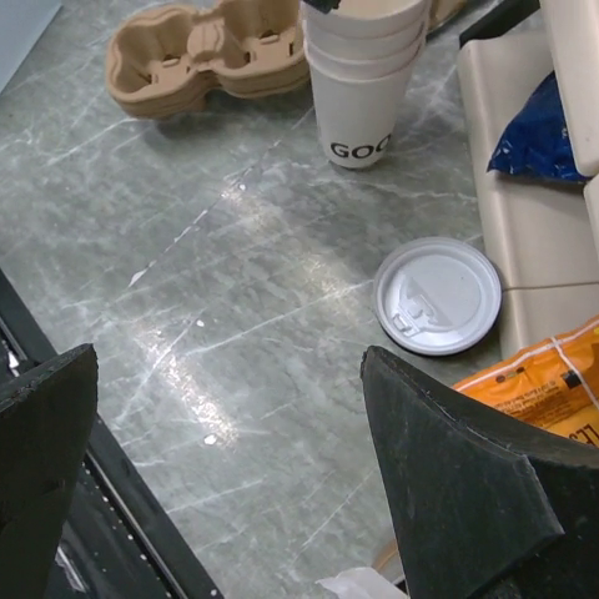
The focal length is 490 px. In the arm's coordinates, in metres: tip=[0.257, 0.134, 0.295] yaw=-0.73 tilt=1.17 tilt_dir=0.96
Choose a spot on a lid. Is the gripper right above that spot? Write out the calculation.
Lid: pixel (436, 287)
Spot straight below the gripper: (337, 410)
Offset right in the image ≈ 0.085 m
Offset up in the image ≈ 0.091 m
Image right, in the arm's axes = (cos(yaw), sin(yaw)) = (cos(-0.73), sin(-0.73)) = (0.745, -0.667)
Image up, in the arm's axes = (-sin(yaw), cos(yaw)) = (0.667, 0.745)
Move = offset right × image right + offset up × image up = 0.085 × (0.745, -0.667) + 0.091 × (0.667, 0.745) = (0.124, 0.011) m
Target = tip + move = (0.257, 0.134) + (0.124, 0.011) = (0.381, 0.145) m
Length of the move = √(0.124² + 0.011²) = 0.124 m
Lined up (within 0.02 m)? 0.124 ≥ 0.02, so no
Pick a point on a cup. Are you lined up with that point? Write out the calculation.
Cup: pixel (356, 24)
Spot straight below the gripper: (337, 410)
Offset right in the image ≈ 0.043 m
Offset up in the image ≈ 0.219 m
Image right, in the arm's axes = (cos(yaw), sin(yaw)) = (cos(-0.73), sin(-0.73)) = (0.745, -0.667)
Image up, in the arm's axes = (-sin(yaw), cos(yaw)) = (0.667, 0.745)
Move = offset right × image right + offset up × image up = 0.043 × (0.745, -0.667) + 0.219 × (0.667, 0.745) = (0.178, 0.134) m
Target = tip + move = (0.257, 0.134) + (0.178, 0.134) = (0.435, 0.268) m
Length of the move = √(0.178² + 0.134²) = 0.223 m
Lined up (within 0.02 m)? 0.223 ≥ 0.02, so no
